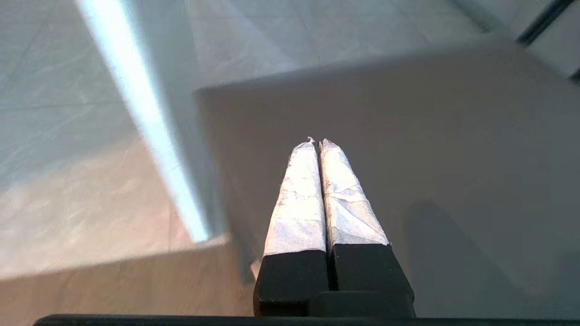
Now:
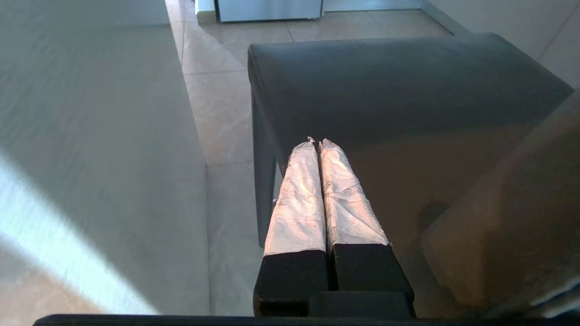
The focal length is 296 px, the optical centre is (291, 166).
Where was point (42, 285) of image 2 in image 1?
[66, 181]
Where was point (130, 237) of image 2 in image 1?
[158, 65]
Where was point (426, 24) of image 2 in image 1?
out of view
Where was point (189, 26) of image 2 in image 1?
out of view
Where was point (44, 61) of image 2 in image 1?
out of view
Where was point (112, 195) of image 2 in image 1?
[148, 25]
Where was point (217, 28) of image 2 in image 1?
out of view
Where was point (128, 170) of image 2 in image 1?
[155, 22]
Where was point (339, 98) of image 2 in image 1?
out of view
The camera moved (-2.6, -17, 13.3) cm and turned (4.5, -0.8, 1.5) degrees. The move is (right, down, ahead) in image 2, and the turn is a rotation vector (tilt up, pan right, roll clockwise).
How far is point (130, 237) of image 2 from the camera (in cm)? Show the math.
In image 1: (158, 65)
Lens distortion: small
Corrected for the turn = (158, 65) rotated by (-4.5, 0.8, -1.5) degrees = (164, 94)
Shift in y = 94 - 237 = -143 px
Pixels from centre = 94 - 166 = -72 px
Depth = (focal length * move down - pixels from centre * move ahead) / shift = (296 * (-17) - (-72) * 13.3) / (-143) = (-5032 - (-957.6)) / (-143) = -4074.4 / (-143) = 28.5 cm
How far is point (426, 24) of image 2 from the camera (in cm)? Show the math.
In image 1: out of view, so can't triangulate
Depth by eye: about 192.7 cm
